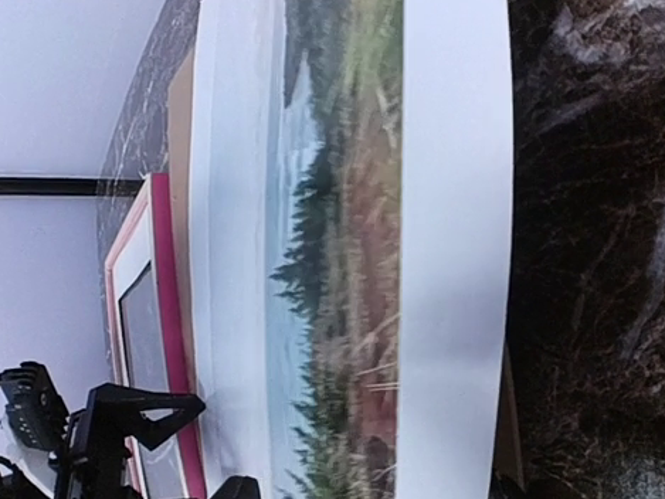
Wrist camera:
Tell me how far into the scene the surface at column 620, row 322 sits, measured from the camera.
A: 100mm
B: 33mm
C: 69mm
D: 48mm
A
Is the separation between the surface at column 95, row 373 and the camera under 600mm?
A: No
B: Yes
A
which of the surface at column 478, row 53 and the surface at column 399, row 450 does the camera see from farther away
A: the surface at column 478, row 53
B: the surface at column 399, row 450
B
